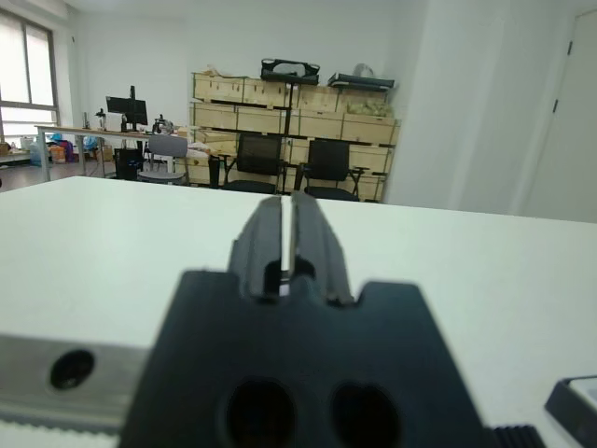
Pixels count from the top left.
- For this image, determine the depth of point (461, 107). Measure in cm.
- In this image, the depth of point (461, 107) is roughly 222.0 centimetres.
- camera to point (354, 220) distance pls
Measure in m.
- From the lens, point (354, 220) is about 0.491 metres away.
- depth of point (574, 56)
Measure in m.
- The distance from the camera to point (574, 56) is 1.986 metres.
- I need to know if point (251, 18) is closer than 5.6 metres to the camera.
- yep
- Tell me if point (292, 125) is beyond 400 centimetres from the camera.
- nope
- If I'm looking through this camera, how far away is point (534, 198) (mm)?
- Along the camera's viewing axis, point (534, 198) is 2189 millimetres out.
